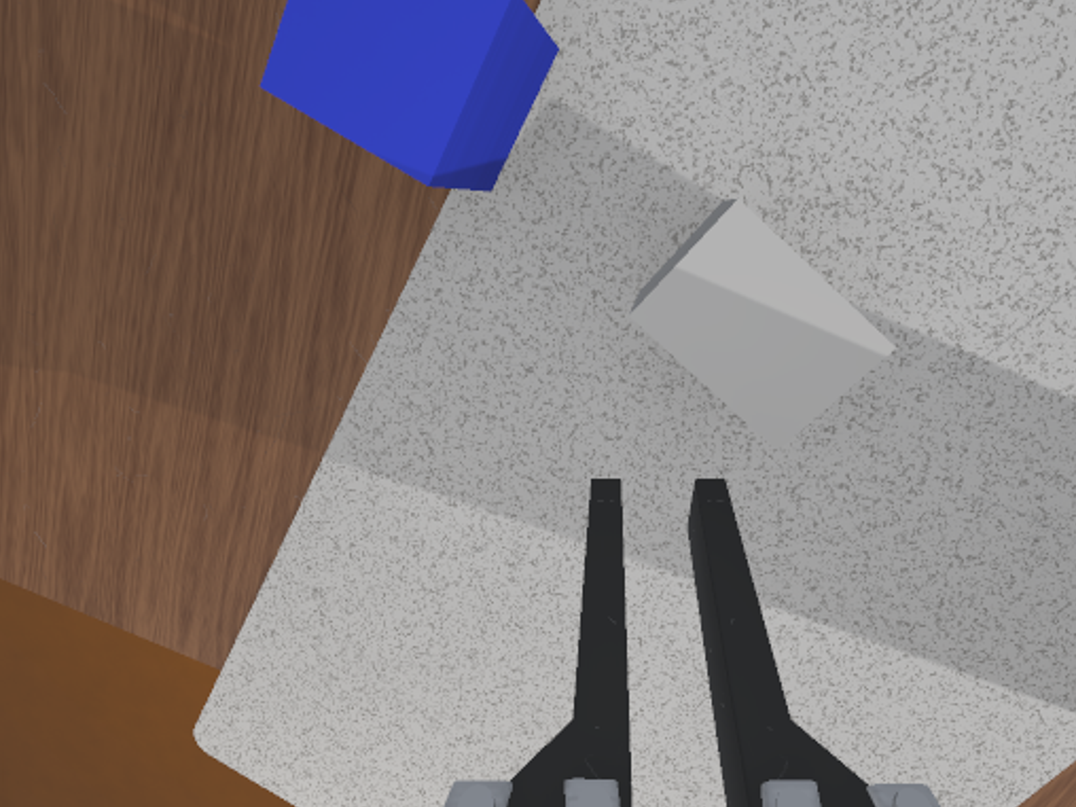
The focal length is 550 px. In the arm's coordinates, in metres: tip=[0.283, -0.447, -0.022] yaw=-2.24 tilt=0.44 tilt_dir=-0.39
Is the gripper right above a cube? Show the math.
Cube: pixel (407, 47)
Going straight down, the gripper lands at: (661, 422)
Gap right in the picture ≈ -0.051 m
Gap up in the picture ≈ 0.094 m
Picture right, in the arm's axes = (cos(yaw), sin(yaw)) = (cos(-2.24), sin(-2.24)) = (-0.620, -0.784)
Picture up, in the arm's axes = (-sin(yaw), cos(yaw)) = (0.784, -0.620)
Move = gap right × picture right + gap up × picture up = -0.051 × (-0.620, -0.784) + 0.094 × (0.784, -0.620) = (0.105, -0.018) m
Target = tip + move = (0.283, -0.447) + (0.105, -0.018) = (0.388, -0.465) m
Distance to move = √(0.105² + (-0.018)²) = 0.107 m
Lined up (within 0.02 m)? 0.107 ≥ 0.02, so no
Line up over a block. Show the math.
Block: pixel (757, 325)
Going straight down, the gripper lands at: (661, 422)
Gap right in the picture ≈ 0.021 m
Gap up in the picture ≈ 0.038 m
Picture right, in the arm's axes = (cos(yaw), sin(yaw)) = (cos(-2.24), sin(-2.24)) = (-0.620, -0.784)
Picture up, in the arm's axes = (-sin(yaw), cos(yaw)) = (0.784, -0.620)
Move = gap right × picture right + gap up × picture up = 0.021 × (-0.620, -0.784) + 0.038 × (0.784, -0.620) = (0.017, -0.040) m
Target = tip + move = (0.283, -0.447) + (0.017, -0.040) = (0.300, -0.487) m
Distance to move = √(0.017² + (-0.040)²) = 0.043 m
Lined up before moving (within 0.02 m)? 0.043 ≥ 0.02, so no
